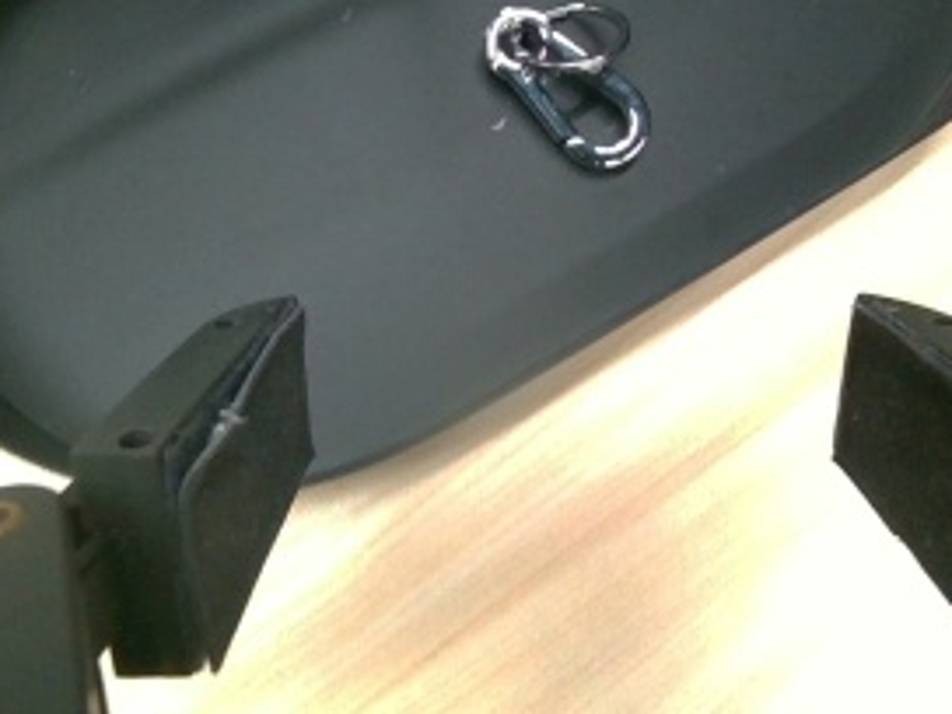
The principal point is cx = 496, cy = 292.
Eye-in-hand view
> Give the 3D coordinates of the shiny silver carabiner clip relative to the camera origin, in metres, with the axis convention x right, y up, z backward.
[0.010, 0.062, -0.197]
